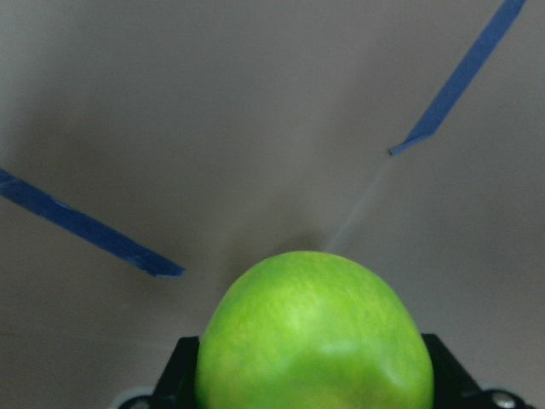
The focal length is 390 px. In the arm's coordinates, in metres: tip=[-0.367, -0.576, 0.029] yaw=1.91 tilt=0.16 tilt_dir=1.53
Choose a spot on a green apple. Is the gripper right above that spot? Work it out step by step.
Green apple: at (309, 331)
Going straight down, the gripper lands at: (291, 314)
Error right in the picture ≈ -0.007 m, ignoring height (the point only appears right of the landing spot because of the viewpoint)
Error up in the picture ≈ 0.028 m, ignoring height (the point only appears below the landing spot because of the viewpoint)
Picture right, in the arm's axes = (cos(yaw), sin(yaw)) = (cos(1.91), sin(1.91)) = (-0.333, 0.943)
Picture up, in the arm's axes = (-sin(yaw), cos(yaw)) = (-0.943, -0.333)
Move = error right * picture right + error up * picture up = -0.007 * (-0.333, 0.943) + 0.028 * (-0.943, -0.333) = (-0.024, -0.016) m
New position = tip + move = (-0.367, -0.576) + (-0.024, -0.016) = (-0.391, -0.592) m
Distance to move = sqrt((-0.024)^2 + (-0.016)^2) = 0.029 m
Lined up (within 0.02 m)? 0.029 >= 0.02, so no
